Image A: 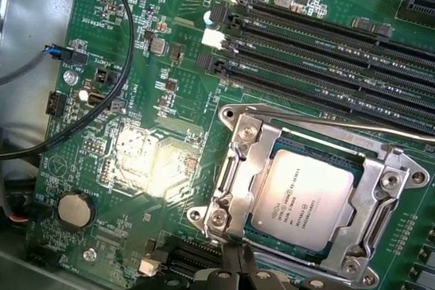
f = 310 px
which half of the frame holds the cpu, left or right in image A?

right

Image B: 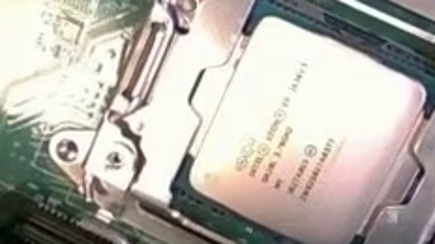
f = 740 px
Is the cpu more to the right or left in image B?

right

